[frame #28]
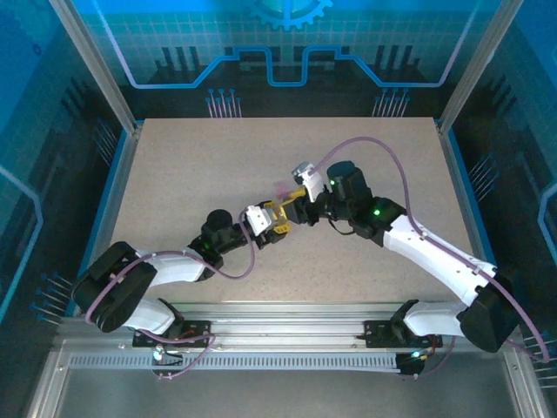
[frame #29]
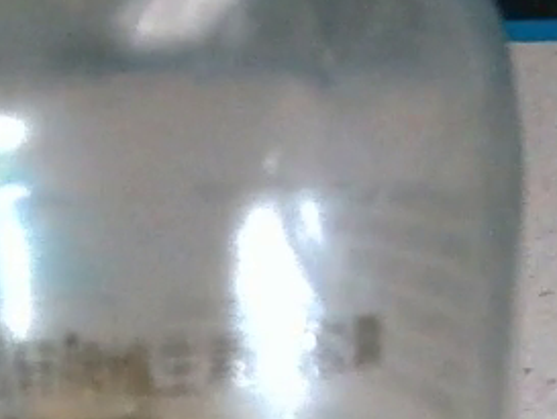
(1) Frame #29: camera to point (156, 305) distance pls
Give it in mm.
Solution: ~49 mm.
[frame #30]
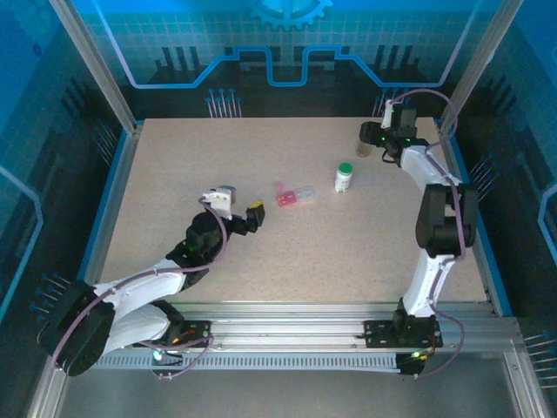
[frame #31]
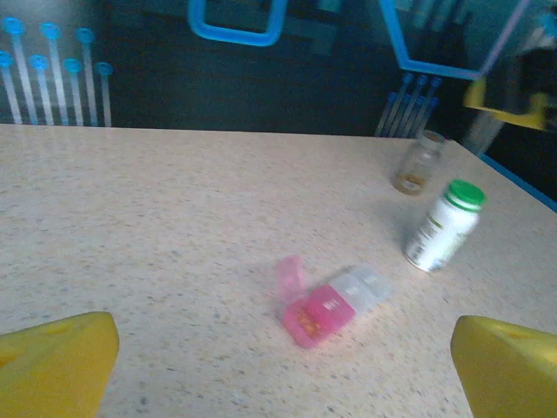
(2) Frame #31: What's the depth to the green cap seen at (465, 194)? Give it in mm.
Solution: ~350 mm.
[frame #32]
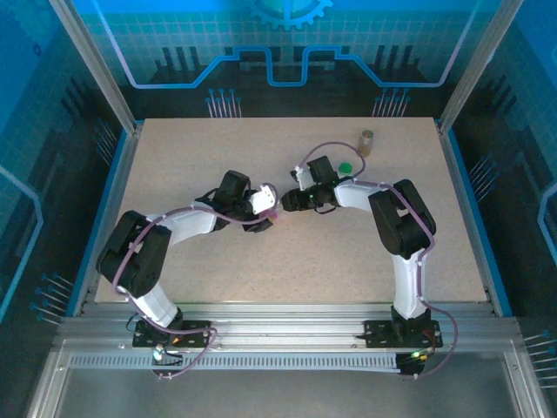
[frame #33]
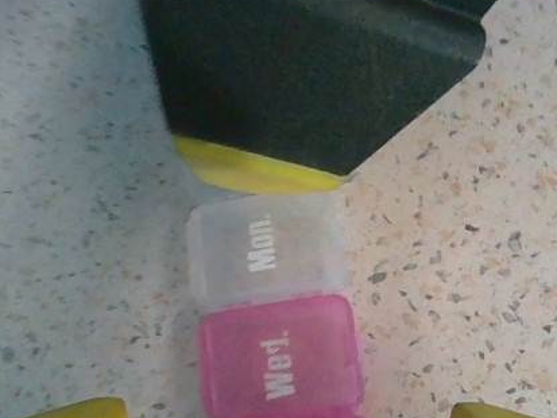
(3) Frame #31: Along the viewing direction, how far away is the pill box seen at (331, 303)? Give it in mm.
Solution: ~306 mm.
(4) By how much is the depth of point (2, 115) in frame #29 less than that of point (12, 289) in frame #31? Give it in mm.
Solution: 224 mm.
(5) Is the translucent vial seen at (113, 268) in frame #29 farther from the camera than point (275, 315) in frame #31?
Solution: No.
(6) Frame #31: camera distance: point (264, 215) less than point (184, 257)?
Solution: No.
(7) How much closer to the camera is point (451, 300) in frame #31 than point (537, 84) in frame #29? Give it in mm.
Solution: 176 mm.
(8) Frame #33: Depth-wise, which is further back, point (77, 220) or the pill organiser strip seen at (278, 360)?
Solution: Point (77, 220).
